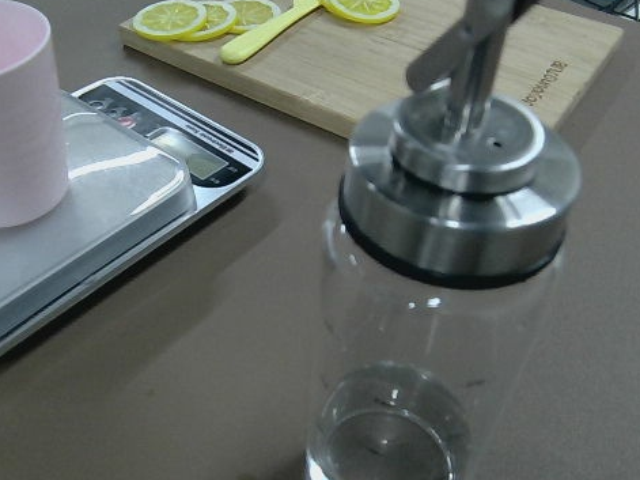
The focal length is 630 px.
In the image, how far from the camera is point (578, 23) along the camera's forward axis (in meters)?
0.51

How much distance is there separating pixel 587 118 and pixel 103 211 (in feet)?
1.09

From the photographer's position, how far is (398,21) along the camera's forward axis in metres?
0.51

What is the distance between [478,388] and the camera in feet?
0.51

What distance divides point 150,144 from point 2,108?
0.357 ft

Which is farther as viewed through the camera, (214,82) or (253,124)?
(214,82)

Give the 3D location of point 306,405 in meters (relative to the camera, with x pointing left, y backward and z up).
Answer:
(0.006, -0.277, -0.073)

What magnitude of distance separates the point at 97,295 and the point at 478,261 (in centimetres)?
24.0

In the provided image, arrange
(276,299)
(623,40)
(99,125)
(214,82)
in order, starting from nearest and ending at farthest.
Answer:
(276,299)
(99,125)
(214,82)
(623,40)

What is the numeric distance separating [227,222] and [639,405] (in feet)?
0.74

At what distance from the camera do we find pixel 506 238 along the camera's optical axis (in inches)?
4.95

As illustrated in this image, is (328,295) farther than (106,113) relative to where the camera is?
No

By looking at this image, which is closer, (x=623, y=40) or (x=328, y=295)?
(x=328, y=295)

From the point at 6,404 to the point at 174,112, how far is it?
0.672 ft

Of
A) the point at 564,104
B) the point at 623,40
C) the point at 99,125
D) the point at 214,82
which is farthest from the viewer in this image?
the point at 623,40

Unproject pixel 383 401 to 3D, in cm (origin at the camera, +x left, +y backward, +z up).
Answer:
(-1.6, -16.0, -4.1)

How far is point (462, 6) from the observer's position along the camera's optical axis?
529mm

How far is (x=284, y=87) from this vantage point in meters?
0.43

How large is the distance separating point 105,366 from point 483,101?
224 mm

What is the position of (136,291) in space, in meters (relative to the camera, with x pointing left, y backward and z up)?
(0.094, -0.320, -0.027)

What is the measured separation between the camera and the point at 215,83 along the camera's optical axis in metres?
0.46

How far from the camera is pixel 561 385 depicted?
11.39 inches

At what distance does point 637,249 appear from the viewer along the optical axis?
354 mm
